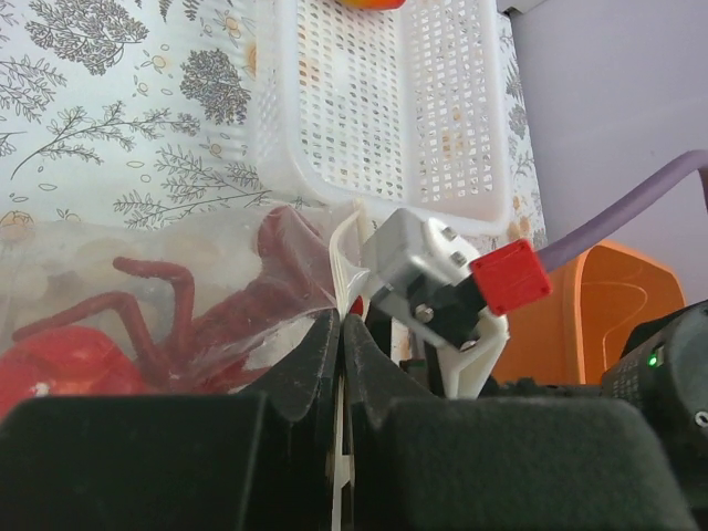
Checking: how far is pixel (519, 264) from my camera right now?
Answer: Relative to the camera, pixel (519, 264) sits at a depth of 12.5 centimetres.
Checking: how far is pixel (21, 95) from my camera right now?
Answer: Relative to the camera, pixel (21, 95) sits at a depth of 25.9 centimetres.
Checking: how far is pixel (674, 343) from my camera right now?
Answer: Relative to the camera, pixel (674, 343) sits at a depth of 13.2 centimetres.
